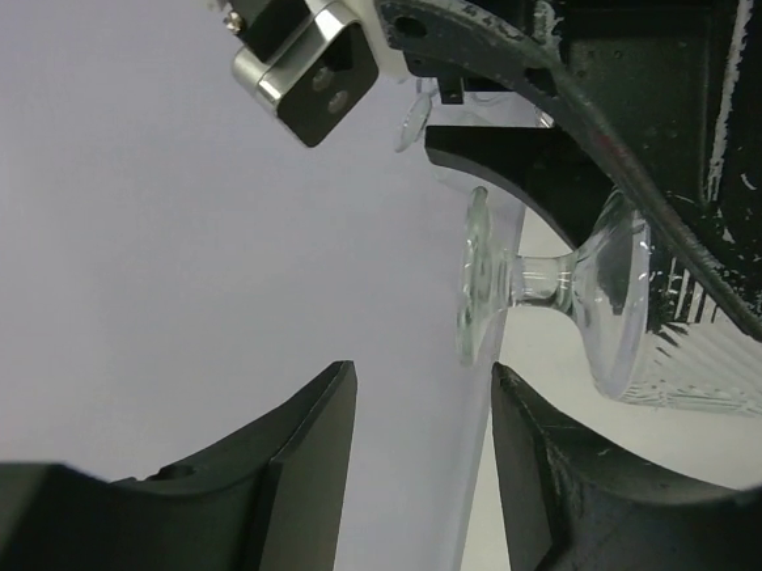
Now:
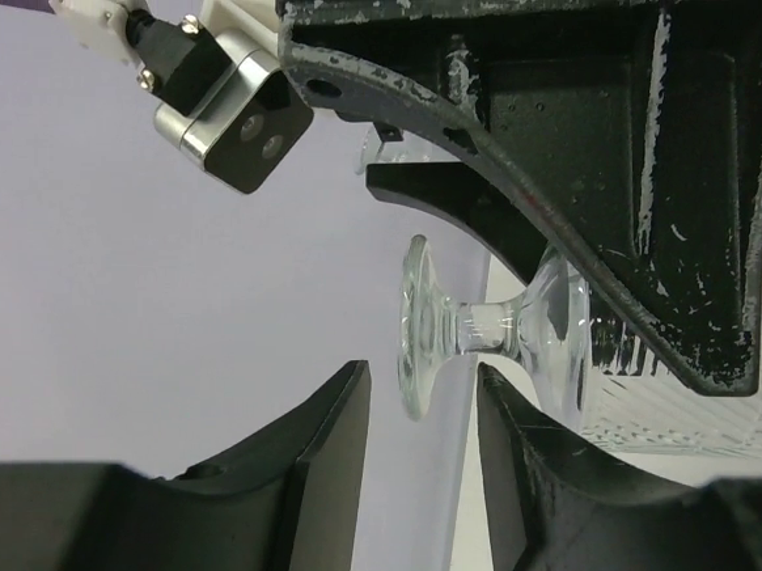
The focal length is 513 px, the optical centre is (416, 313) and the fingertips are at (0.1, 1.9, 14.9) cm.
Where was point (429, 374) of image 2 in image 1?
[483, 324]
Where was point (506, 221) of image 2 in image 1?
[559, 187]
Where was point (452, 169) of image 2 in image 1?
[507, 134]
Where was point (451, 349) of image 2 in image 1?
[504, 300]
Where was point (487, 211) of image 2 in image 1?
[542, 176]
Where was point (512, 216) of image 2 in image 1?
[566, 181]
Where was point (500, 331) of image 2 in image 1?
[553, 284]
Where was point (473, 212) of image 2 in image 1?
[528, 177]
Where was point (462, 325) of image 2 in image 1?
[518, 277]
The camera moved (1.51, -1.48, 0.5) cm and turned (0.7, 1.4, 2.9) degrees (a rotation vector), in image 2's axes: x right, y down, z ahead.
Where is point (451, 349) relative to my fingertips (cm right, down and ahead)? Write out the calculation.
Same point in image 1: (504, 300)
Lens distortion: small
Without the rotation = (504, 300) rotated by (-0.7, -1.4, -2.9) degrees = (491, 302)
Shift in y = 302 − 349 = -47 px
Pixels from centre = 302 − 313 = -11 px
Depth = (focal length × move down − pixels from centre × move ahead) ÷ shift = (513 × (-1.48) − (-11) × 0.5) ÷ (-47) = (-759.24 − (-5.5)) ÷ (-47) = -753.74 ÷ (-47) = 16.0 cm
Right of the camera = (x − centre x) × depth ÷ focal length = (451 − 416) × 16.0 ÷ 513 = 1.1 cm
Down from the camera = (y − centre y) × depth ÷ focal length = (349 − 313) × 16.0 ÷ 513 = 1.1 cm
From the fingertips = (right, down, depth) − fingertips = (1.1, 1.1, 16.0) − (0.1, 1.9, 14.9) = (1.0, -0.8, 1.1) cm
Would closing now pinch that exact spot? maybe
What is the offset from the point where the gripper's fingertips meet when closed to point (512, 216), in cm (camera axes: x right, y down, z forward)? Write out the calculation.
Same point in image 1: (566, 181)
Lens distortion: small
Without the rotation = (566, 181) rotated by (-0.7, -1.4, -2.9) degrees = (545, 181)
Shift in y = 181 − 216 = -35 px
Pixels from centre = 181 − 313 = -132 px
Depth = (focal length × move down − pixels from centre × move ahead) ÷ shift = (513 × (-1.48) − (-132) × 0.5) ÷ (-35) = (-759.24 − (-66)) ÷ (-35) = -693.24 ÷ (-35) = 19.8 cm
Right of the camera = (x − centre x) × depth ÷ focal length = (512 − 416) × 19.8 ÷ 513 = 3.7 cm
Down from the camera = (y − centre y) × depth ÷ focal length = (216 − 313) × 19.8 ÷ 513 = -3.7 cm
From the fingertips = (right, down, depth) − fingertips = (3.7, -3.7, 19.8) − (0.1, 1.9, 14.9) = (3.6, -5.6, 4.9) cm
Would closing now pinch that exact spot? no
